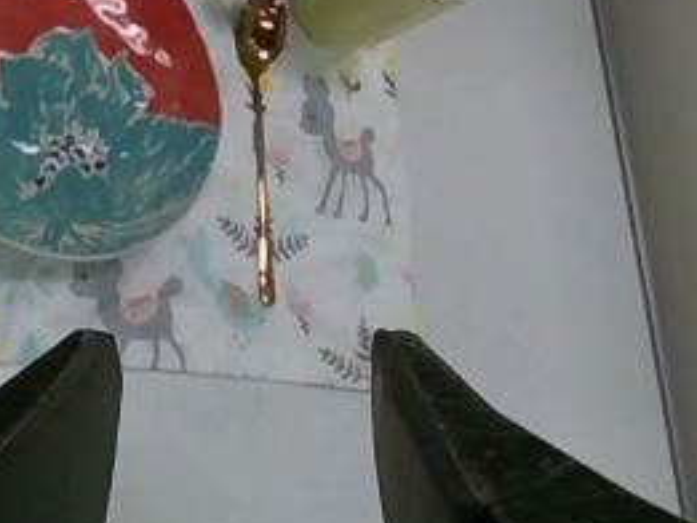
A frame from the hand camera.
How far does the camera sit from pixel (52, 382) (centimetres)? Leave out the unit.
11.6

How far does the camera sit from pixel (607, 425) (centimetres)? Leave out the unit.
86.7

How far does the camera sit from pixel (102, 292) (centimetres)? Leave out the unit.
57.1

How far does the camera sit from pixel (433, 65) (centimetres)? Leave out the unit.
82.5

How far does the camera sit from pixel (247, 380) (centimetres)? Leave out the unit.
62.6

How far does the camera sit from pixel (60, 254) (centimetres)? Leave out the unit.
53.1

